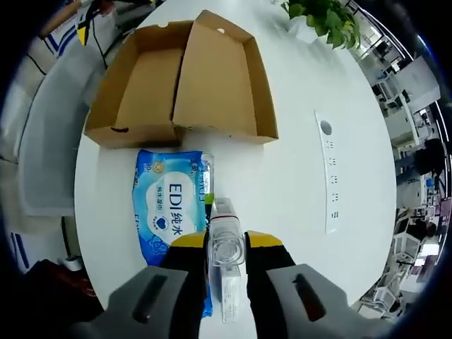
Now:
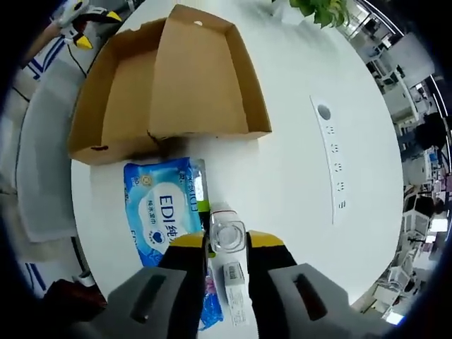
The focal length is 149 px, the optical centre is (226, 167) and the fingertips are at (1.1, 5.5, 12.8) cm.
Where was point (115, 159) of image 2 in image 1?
[125, 145]
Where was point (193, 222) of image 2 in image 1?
[199, 211]
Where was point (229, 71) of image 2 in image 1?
[244, 79]
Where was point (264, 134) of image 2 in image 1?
[271, 140]
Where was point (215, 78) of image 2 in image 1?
[232, 83]
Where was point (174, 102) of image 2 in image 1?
[197, 99]
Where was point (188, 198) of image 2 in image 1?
[197, 188]
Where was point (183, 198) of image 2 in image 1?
[192, 188]
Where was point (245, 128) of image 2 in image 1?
[254, 132]
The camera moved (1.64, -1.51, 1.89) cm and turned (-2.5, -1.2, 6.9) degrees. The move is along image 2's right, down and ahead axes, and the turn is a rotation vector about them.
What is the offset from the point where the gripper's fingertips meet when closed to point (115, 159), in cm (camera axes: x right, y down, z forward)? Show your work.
In image 1: (125, 145)
Lens distortion: too large to triangulate
Estimated depth ≈ 19.7 cm
Right of the camera ≈ -18.5 cm
Down from the camera ≈ -1.2 cm
From the fingertips = (right, down, depth) - fingertips = (-18.5, -1.2, 19.7) - (1.1, 5.5, 12.8) = (-19.6, -6.7, 6.9) cm
Between the fingers? no
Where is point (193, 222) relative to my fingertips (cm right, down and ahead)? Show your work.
In image 1: (199, 211)
Lens distortion: too large to triangulate
Estimated depth ≈ 18.2 cm
Right of the camera ≈ -4.4 cm
Down from the camera ≈ 7.2 cm
From the fingertips = (right, down, depth) - fingertips = (-4.4, 7.2, 18.2) - (1.1, 5.5, 12.8) = (-5.5, 1.7, 5.4) cm
Between the fingers? no
